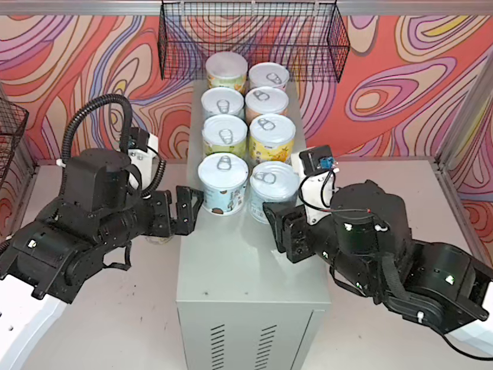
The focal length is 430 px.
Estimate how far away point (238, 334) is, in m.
0.667
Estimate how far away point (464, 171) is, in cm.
119.8
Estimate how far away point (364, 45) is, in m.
1.029
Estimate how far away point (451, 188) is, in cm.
124.7
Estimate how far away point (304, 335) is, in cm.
66.6
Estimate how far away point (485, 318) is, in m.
0.413
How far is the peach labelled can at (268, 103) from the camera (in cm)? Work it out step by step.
True size: about 7.9 cm
Endpoints: (245, 103), (290, 103)
Size in pixels = 290 - 245 = 45 px
Depth = focal length * true size / size in pixels = 430 * 7.9 / 45 = 75.5 cm
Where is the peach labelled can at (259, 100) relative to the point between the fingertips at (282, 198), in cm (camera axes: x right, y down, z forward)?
-2.2, -17.4, 12.0
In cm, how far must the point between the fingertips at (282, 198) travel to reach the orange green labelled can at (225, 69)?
28.8
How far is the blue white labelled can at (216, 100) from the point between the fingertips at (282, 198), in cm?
23.2
